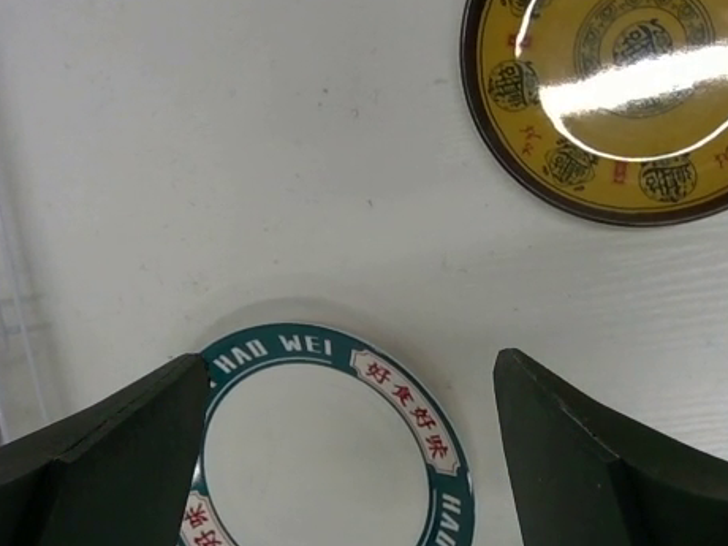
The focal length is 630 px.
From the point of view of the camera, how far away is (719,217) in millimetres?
262

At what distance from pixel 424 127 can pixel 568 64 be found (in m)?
0.068

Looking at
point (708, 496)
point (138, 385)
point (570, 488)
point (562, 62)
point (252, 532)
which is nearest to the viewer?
point (708, 496)

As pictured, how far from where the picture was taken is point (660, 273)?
273mm

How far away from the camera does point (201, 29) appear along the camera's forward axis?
1.050 feet

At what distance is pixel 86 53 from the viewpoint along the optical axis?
0.342 m

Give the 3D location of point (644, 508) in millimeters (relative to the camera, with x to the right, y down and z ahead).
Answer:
(31, 26, 67)

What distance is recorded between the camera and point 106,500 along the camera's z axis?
9.3 cm

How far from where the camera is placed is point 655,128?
26.0cm

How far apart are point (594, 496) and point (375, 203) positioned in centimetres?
23.4

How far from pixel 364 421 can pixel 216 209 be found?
13.6 cm

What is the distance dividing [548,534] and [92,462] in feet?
0.244

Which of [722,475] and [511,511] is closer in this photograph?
[722,475]

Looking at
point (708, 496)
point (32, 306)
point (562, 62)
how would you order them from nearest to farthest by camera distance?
point (708, 496) → point (562, 62) → point (32, 306)

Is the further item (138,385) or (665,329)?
(665,329)

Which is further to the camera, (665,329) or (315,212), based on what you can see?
(315,212)

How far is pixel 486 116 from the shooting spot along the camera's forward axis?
0.890ft

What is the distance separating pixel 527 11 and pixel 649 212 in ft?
0.326

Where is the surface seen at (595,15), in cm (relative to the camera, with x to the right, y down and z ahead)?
(9.7, -10.8, 26.0)

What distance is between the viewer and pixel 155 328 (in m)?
0.355

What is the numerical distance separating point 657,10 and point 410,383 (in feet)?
0.633

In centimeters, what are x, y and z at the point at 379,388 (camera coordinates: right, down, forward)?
(0.8, 5.8, 31.5)

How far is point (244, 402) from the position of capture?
0.342 m
